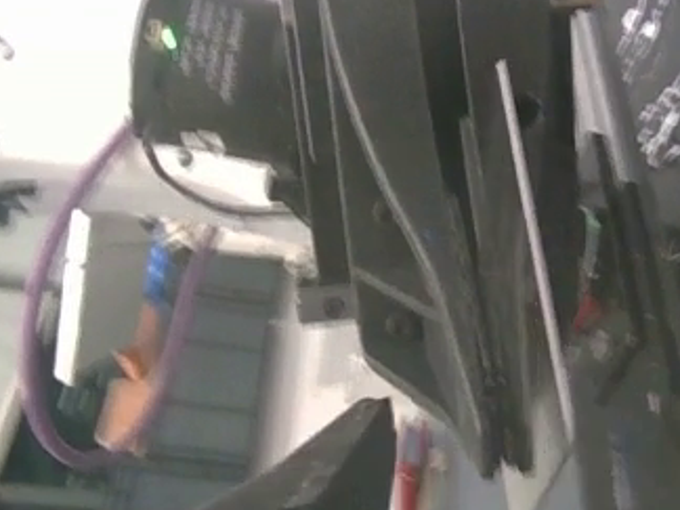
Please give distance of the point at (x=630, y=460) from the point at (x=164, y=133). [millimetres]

307

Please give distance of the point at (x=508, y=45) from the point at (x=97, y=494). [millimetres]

2873

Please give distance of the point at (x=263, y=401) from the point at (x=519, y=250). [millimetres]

2708

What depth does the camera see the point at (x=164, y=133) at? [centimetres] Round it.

32

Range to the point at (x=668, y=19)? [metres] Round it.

0.53

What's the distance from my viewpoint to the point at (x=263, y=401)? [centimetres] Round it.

284

